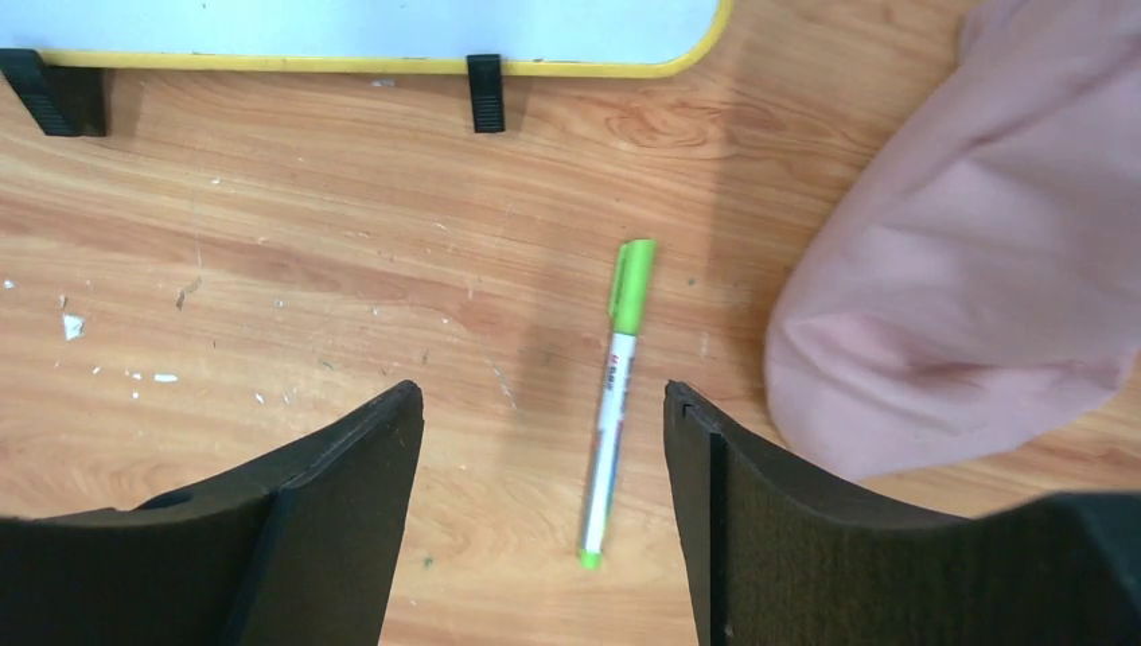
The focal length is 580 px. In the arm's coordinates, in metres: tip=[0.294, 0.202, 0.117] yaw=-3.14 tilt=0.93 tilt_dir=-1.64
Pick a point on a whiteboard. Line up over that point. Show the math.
Whiteboard: at (580, 32)
Spot straight below the gripper: (528, 379)
Offset right in the picture ≈ 0.016 m
Offset up in the picture ≈ 0.130 m
Picture right, in the arm's axes = (cos(yaw), sin(yaw)) = (cos(-3.14), sin(-3.14)) = (-1.000, -0.002)
Picture up, in the arm's axes = (-sin(yaw), cos(yaw)) = (0.002, -1.000)
Move = offset right × picture right + offset up × picture up = 0.016 × (-1.000, -0.002) + 0.130 × (0.002, -1.000) = (-0.016, -0.130) m
Target = tip + move = (0.294, 0.202) + (-0.016, -0.130) = (0.278, 0.072) m
Length of the move = √((-0.016)² + (-0.130)²) = 0.131 m
Already lined up (within 0.02 m)? 0.131 ≥ 0.02, so no
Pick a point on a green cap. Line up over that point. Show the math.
Green cap: at (635, 255)
Spot straight below the gripper: (528, 379)
Offset right in the picture ≈ 0.045 m
Offset up in the picture ≈ 0.053 m
Picture right, in the arm's axes = (cos(yaw), sin(yaw)) = (cos(-3.14), sin(-3.14)) = (-1.000, -0.002)
Picture up, in the arm's axes = (-sin(yaw), cos(yaw)) = (0.002, -1.000)
Move = offset right × picture right + offset up × picture up = 0.045 × (-1.000, -0.002) + 0.053 × (0.002, -1.000) = (-0.045, -0.053) m
Target = tip + move = (0.294, 0.202) + (-0.045, -0.053) = (0.249, 0.149) m
Length of the move = √((-0.045)² + (-0.053)²) = 0.070 m
Already lined up (within 0.02 m)? 0.070 ≥ 0.02, so no
